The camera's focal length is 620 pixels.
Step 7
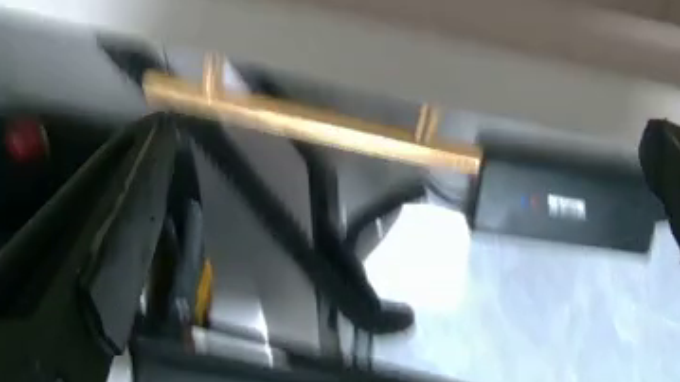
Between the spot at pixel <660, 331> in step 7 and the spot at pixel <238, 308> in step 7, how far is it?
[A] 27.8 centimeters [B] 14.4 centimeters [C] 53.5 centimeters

[C] 53.5 centimeters

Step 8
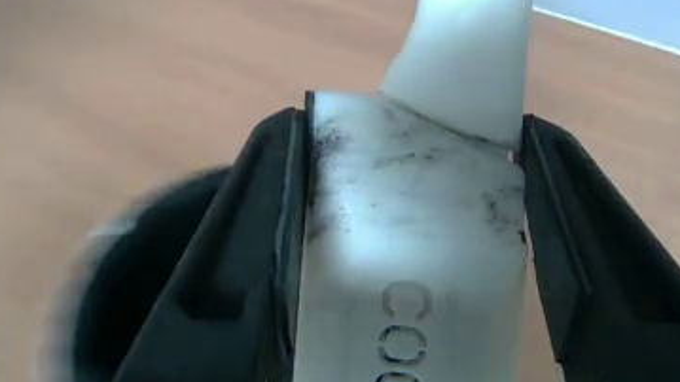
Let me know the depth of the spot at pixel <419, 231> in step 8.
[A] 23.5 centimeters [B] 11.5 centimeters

[B] 11.5 centimeters

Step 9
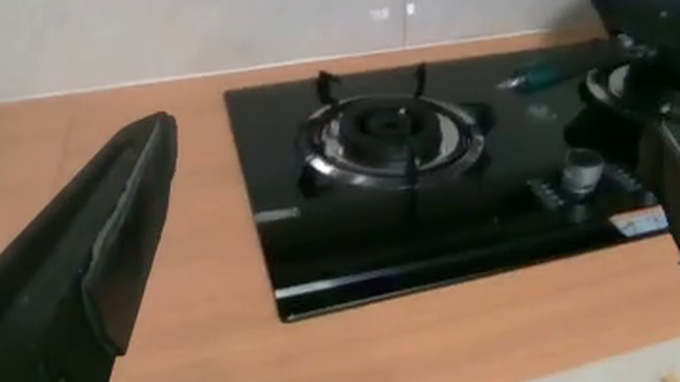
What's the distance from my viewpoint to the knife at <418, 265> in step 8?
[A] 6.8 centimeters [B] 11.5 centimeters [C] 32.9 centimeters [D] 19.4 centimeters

[B] 11.5 centimeters

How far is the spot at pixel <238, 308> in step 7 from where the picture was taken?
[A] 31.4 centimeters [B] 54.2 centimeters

[B] 54.2 centimeters

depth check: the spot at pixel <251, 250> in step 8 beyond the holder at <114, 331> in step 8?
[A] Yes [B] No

[B] No

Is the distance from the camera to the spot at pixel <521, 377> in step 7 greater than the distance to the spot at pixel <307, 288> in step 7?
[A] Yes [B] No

[A] Yes

